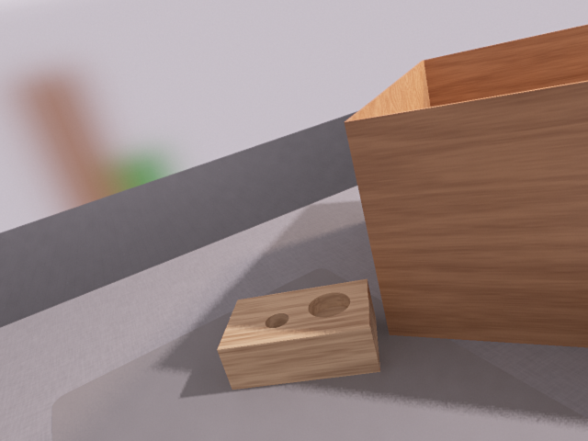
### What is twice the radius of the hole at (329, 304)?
around 32 millimeters

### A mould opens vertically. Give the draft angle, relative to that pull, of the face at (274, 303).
around 90°

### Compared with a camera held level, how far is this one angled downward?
around 21°

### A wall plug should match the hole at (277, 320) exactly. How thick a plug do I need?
around 18 millimeters

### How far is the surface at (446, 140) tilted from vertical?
around 0°

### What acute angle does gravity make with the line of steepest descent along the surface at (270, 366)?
around 0°

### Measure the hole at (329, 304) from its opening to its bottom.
around 13 millimeters

